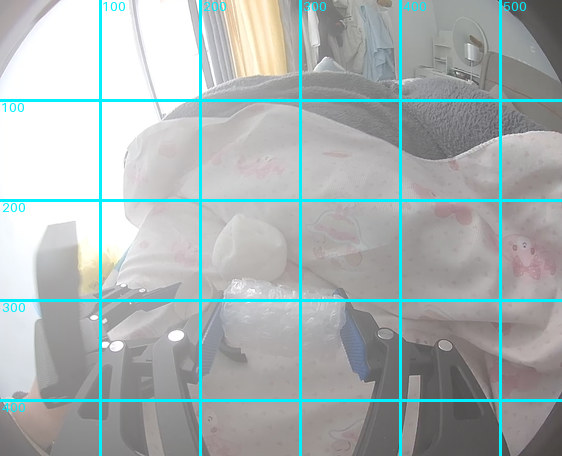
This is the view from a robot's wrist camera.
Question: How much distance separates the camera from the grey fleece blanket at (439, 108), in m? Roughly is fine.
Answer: 0.15

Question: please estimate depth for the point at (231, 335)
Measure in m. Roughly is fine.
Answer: 0.10

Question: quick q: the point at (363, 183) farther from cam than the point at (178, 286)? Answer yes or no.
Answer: No

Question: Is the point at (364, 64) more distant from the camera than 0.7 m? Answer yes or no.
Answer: Yes

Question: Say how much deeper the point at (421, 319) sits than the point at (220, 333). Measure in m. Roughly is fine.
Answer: 0.05

